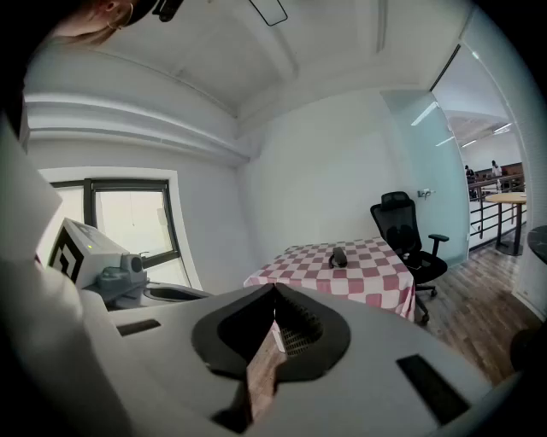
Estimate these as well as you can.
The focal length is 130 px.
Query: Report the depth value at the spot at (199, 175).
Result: 56.4 in.
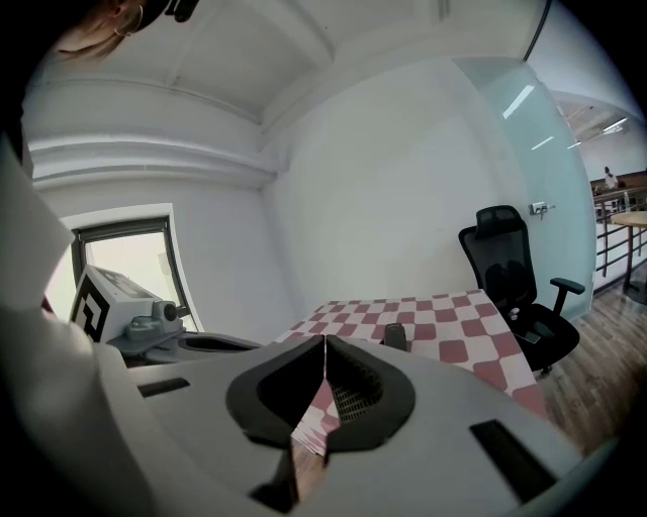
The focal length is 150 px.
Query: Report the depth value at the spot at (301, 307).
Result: 69.0 in.
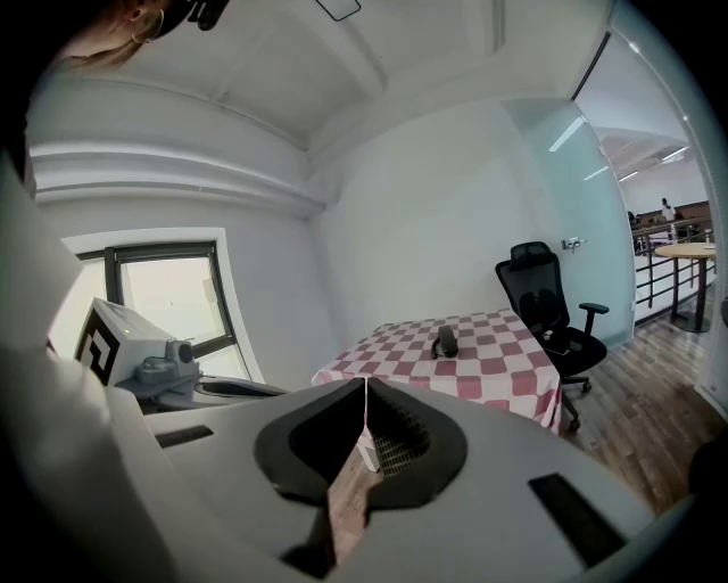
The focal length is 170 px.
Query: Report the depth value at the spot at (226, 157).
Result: 41.7 in.
